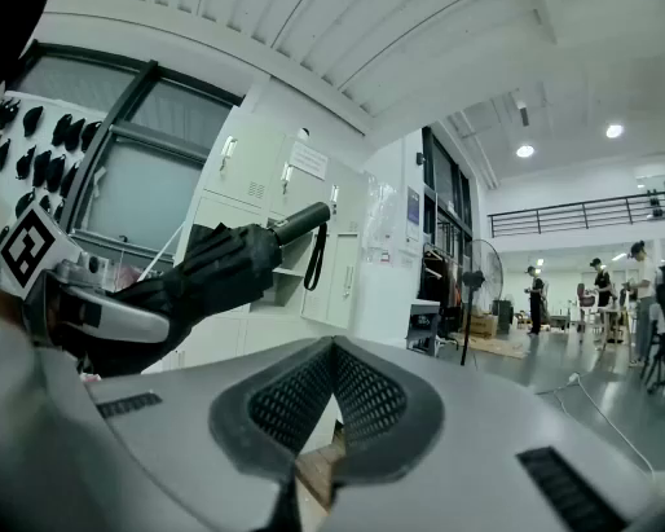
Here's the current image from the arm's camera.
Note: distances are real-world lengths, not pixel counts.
[INFO] straight-line distance point (496, 317) to point (465, 155): 4.3 m
[INFO] point (496, 317) behind point (269, 91) (depth): 2.2 m
[INFO] which nearer point (242, 321) or the umbrella at (214, 272): The umbrella at (214, 272)
[INFO] camera distance point (409, 218) minus point (278, 330): 1.5 m
[INFO] point (465, 155) camera depth: 4.3 m
[INFO] depth to point (400, 242): 2.2 m
[INFO] the umbrella at (214, 272) → point (409, 218) length: 2.5 m
